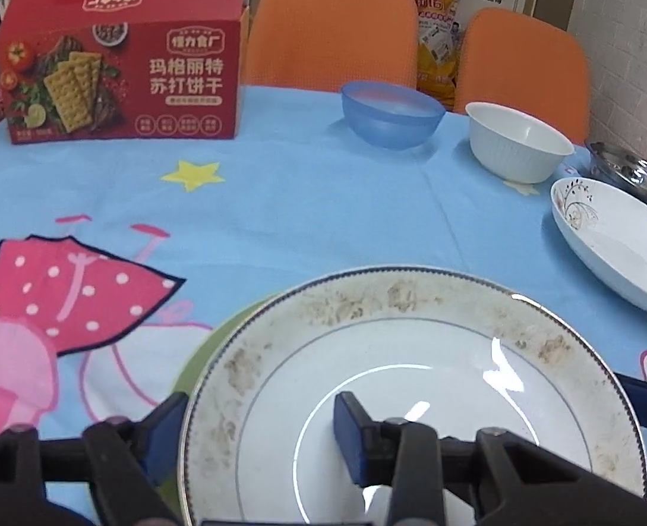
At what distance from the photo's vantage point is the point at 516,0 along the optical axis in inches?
46.49

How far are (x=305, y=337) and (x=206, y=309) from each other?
0.07 metres

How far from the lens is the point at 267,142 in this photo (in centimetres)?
38.5

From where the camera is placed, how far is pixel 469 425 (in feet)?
0.55

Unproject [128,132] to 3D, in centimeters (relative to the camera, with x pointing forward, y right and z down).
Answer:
(36.4, -17.6, -12.2)

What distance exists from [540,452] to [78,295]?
21.9cm

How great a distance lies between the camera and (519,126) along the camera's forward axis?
43.7 centimetres

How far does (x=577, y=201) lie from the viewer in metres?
0.36

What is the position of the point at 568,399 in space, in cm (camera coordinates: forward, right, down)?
(16.7, 11.0, 5.8)

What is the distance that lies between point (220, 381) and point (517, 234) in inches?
10.52

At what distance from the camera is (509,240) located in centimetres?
31.4

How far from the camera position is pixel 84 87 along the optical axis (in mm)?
329

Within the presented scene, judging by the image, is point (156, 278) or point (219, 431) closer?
point (219, 431)

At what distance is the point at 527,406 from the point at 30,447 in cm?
18.4

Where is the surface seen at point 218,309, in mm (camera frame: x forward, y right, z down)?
(219, -53, 24)

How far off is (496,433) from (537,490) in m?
0.03

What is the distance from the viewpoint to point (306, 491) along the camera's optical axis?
0.14 m

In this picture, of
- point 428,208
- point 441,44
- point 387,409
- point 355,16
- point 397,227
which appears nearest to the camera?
point 387,409

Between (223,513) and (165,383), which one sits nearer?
(223,513)

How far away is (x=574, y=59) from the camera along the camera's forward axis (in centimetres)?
89.0

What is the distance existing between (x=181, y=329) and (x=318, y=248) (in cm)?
10.0

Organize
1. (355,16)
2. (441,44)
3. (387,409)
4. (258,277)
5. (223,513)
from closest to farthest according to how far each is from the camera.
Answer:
(223,513), (387,409), (258,277), (355,16), (441,44)

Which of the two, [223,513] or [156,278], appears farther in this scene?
[156,278]
